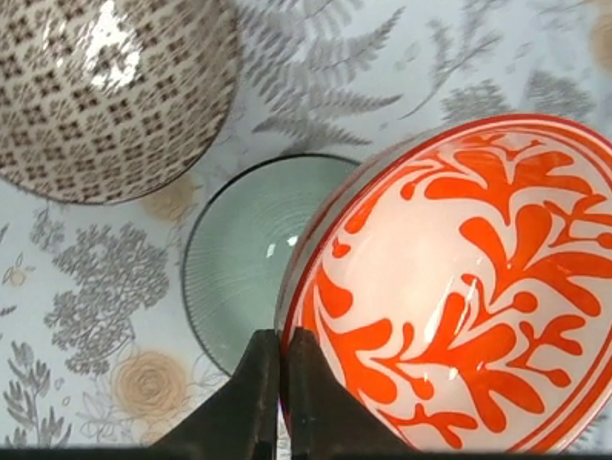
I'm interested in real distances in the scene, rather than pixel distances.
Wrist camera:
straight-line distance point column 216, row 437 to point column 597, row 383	0.141 meters
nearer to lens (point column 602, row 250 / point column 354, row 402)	point column 354, row 402
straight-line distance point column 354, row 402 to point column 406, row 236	0.081 meters
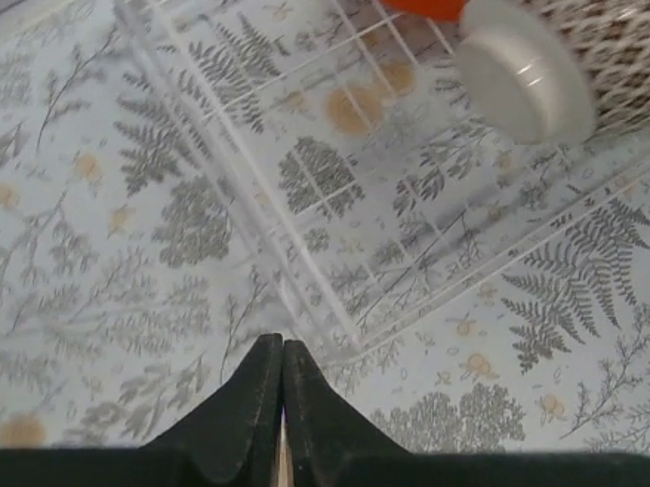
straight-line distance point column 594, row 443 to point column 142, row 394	0.313 meters
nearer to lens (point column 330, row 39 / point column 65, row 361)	point column 65, row 361
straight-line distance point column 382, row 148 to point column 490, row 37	0.198 meters
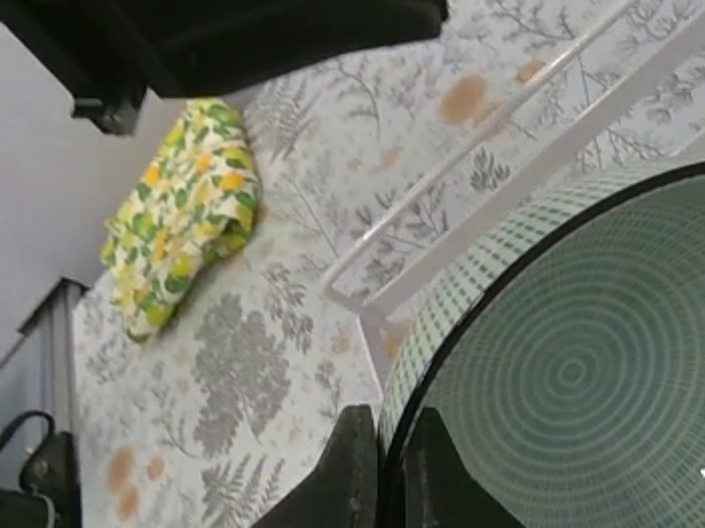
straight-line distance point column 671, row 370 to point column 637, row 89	0.170 meters
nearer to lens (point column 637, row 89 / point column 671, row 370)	point column 671, row 370
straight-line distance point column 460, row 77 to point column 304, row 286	0.186 meters
